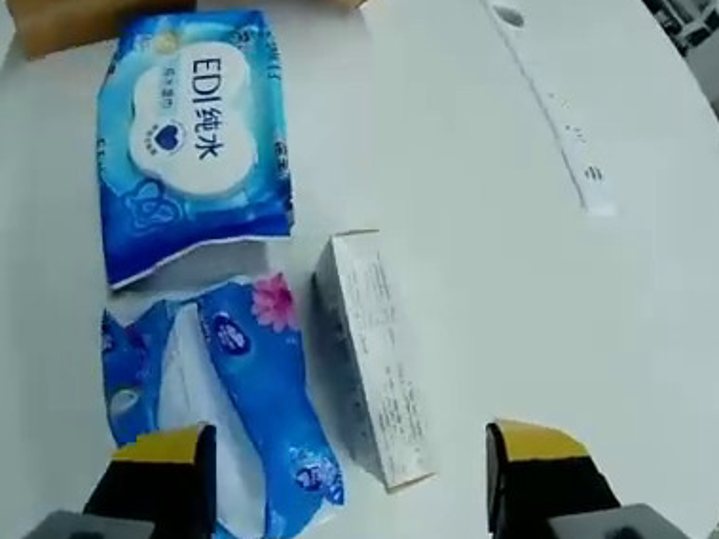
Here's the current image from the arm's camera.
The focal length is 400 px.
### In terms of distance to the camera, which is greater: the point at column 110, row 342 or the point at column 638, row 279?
the point at column 638, row 279

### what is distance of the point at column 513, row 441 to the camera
roughly 9.1 centimeters

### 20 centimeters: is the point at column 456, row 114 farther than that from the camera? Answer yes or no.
yes

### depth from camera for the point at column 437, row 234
roughly 26.7 centimeters

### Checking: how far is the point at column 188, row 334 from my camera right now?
roughly 15.7 centimeters

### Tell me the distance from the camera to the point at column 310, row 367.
roughly 22.2 centimeters

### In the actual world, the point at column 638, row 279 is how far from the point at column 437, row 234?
roughly 22.0 centimeters

